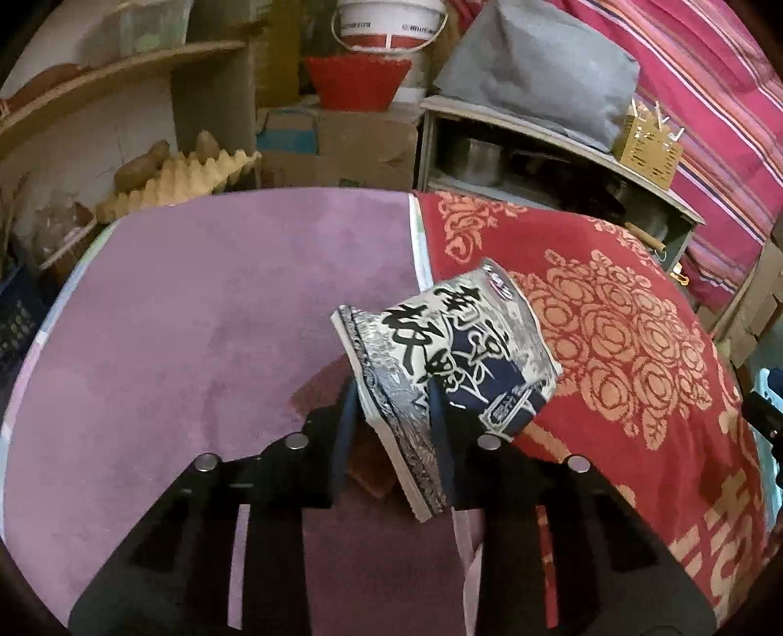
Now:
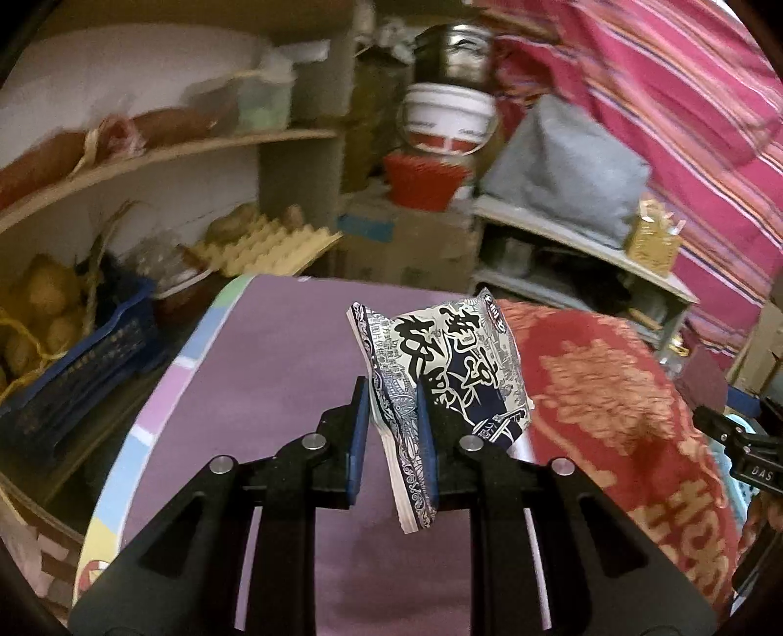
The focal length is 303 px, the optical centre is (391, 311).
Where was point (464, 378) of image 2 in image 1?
moved
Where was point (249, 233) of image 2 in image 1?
[159, 173]
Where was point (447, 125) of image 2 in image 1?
[386, 22]
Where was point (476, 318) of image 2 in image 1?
moved
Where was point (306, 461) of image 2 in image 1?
on the gripper
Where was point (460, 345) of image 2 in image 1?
moved
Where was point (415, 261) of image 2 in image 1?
[349, 170]
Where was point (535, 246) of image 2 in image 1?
[505, 148]
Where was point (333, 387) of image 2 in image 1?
[150, 348]
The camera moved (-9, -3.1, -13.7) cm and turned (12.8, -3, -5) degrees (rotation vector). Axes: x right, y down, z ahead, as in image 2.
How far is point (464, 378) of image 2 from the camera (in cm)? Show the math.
In image 1: it moved, so can't triangulate
Estimated depth: about 13.1 cm
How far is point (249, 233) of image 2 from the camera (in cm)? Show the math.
In image 1: (159, 173)
Lens distortion: too large to triangulate
Estimated depth: about 66.8 cm
